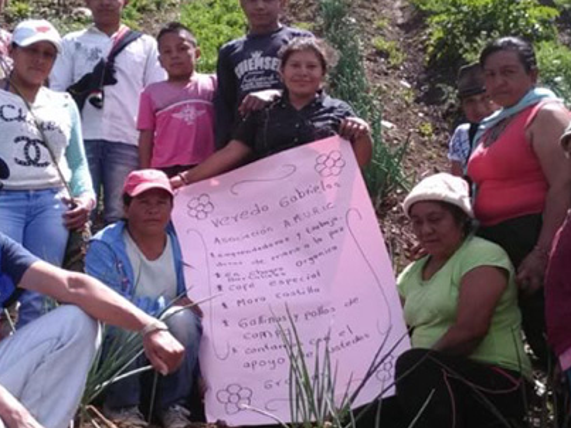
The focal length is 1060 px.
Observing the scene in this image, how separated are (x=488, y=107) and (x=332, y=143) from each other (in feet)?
3.25

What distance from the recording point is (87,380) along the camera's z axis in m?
3.70

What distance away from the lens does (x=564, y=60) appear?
31.1 ft

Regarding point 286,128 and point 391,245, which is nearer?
point 286,128

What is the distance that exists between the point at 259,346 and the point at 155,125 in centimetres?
158

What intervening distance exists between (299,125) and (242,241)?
0.59m

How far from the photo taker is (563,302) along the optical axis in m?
3.58

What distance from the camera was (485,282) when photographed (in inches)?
157

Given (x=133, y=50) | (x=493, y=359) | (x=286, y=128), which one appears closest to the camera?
(x=493, y=359)

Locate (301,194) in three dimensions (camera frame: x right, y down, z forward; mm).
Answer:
(70, -87, 4789)

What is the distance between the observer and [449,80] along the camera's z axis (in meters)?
9.93

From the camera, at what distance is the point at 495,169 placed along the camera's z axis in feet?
14.0

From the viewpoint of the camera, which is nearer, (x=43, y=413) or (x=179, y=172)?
(x=43, y=413)

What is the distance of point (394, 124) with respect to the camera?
9096mm

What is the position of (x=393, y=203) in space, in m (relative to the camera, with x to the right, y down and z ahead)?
(0.74, -0.07, 7.31)

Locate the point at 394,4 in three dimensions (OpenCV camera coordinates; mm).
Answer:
(1302, -2494, 12619)

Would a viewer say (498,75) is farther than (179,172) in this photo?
No

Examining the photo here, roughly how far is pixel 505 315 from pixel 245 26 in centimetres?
754

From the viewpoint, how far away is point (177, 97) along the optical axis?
5.47m

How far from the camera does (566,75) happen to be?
361 inches

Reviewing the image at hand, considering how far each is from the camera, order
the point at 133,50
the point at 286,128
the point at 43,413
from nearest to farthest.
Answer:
the point at 43,413 → the point at 286,128 → the point at 133,50

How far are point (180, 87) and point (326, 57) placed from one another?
3.39 ft

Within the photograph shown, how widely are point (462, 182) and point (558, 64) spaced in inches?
217
